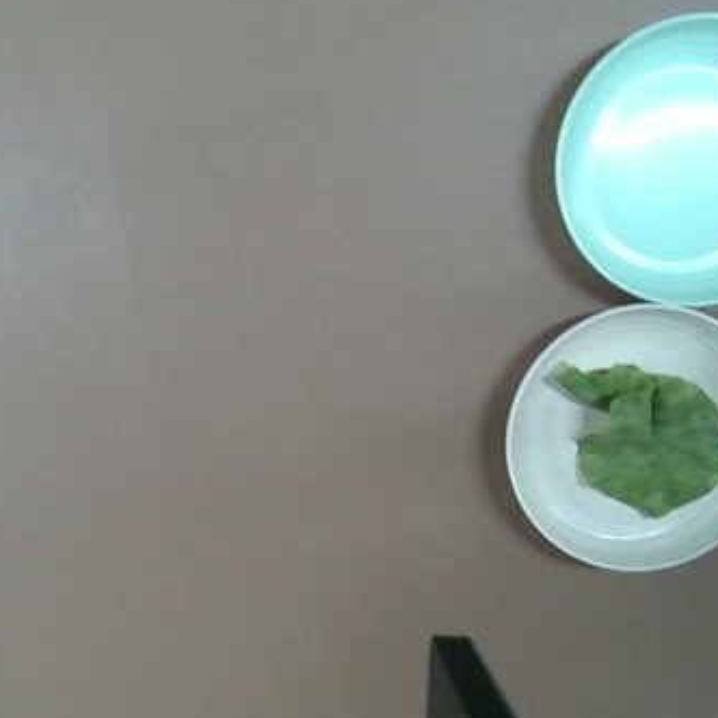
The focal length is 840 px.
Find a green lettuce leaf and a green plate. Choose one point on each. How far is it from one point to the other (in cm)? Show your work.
Green lettuce leaf: at (665, 453), depth ≈ 61.7 cm
Green plate: at (701, 133), depth ≈ 59.1 cm
Gap across the image ≈ 23.1 cm
Depth gap = 61.7 − 59.1 = 2.6 cm
Total distance = √(gap across the image² + depth gap²) = √(23.1² + 2.6²) = 23.2 cm
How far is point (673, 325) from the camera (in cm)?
60.6
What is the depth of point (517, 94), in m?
0.59
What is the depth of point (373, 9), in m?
0.59
